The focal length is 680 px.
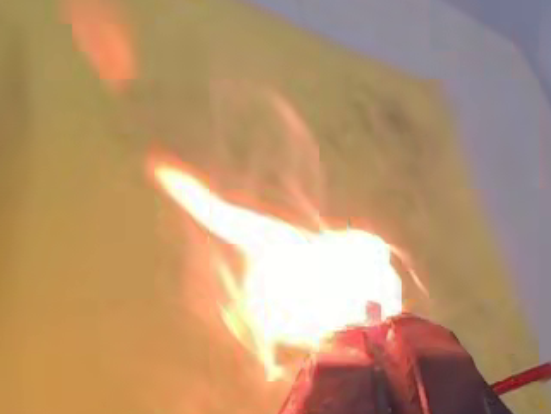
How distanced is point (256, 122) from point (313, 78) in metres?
0.09

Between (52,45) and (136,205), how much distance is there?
0.09 meters

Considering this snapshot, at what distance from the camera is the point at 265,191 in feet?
1.16

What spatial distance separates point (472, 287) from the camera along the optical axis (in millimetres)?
417

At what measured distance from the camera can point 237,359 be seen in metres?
0.28

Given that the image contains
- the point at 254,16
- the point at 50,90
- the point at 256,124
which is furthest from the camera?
the point at 254,16

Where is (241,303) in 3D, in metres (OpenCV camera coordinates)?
(-0.015, 0.043, 0.296)

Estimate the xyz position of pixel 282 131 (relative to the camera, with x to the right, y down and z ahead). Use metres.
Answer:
(0.004, -0.043, 0.396)

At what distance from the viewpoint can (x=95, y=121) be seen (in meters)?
0.31

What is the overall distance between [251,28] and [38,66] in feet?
0.56

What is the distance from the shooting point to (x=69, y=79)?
32.0 centimetres

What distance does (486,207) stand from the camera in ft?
1.75

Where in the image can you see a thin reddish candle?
(538, 371)

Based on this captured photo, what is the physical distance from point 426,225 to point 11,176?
258 mm

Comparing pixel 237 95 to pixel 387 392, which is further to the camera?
pixel 237 95

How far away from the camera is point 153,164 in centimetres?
31.8

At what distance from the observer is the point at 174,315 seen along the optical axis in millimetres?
271

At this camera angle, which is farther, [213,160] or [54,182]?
[213,160]
